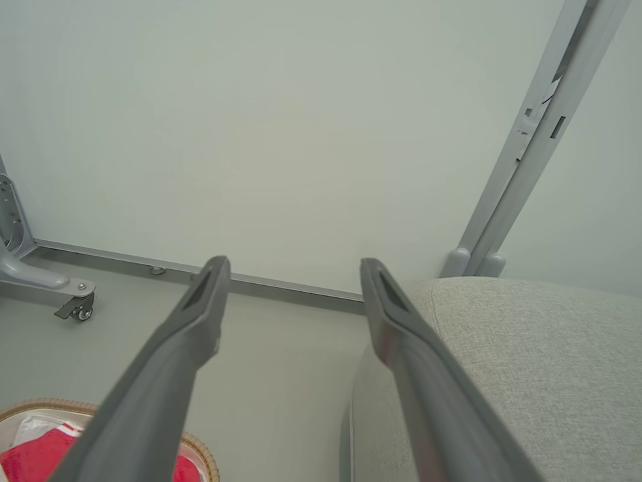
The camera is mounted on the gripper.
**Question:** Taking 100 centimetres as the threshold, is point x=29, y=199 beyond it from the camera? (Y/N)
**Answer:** N

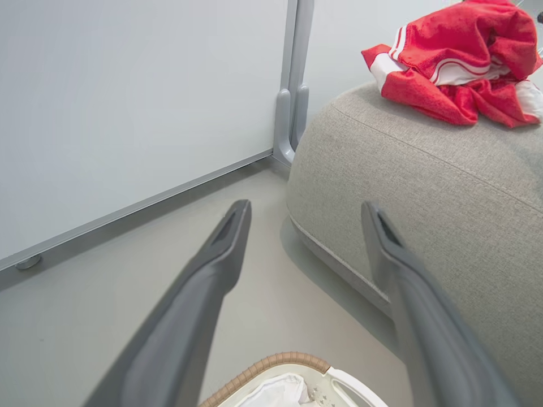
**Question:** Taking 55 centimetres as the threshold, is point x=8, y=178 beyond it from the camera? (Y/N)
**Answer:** N

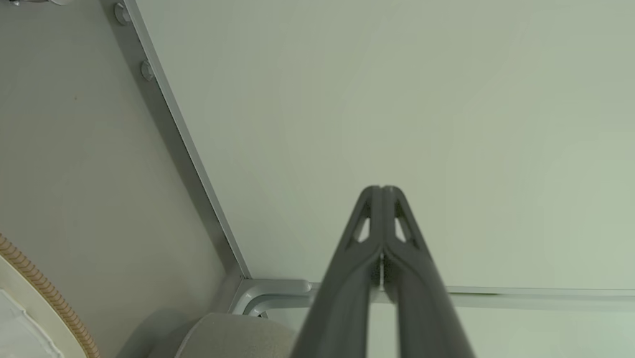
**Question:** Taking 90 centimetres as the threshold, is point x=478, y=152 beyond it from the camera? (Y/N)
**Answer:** N

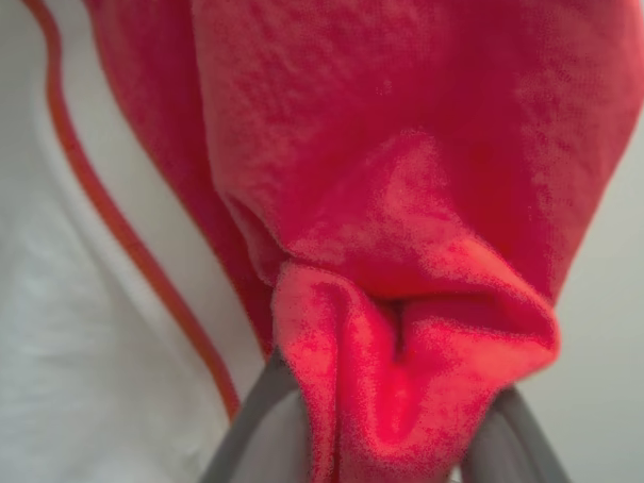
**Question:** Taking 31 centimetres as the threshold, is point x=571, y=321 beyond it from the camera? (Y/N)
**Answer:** Y

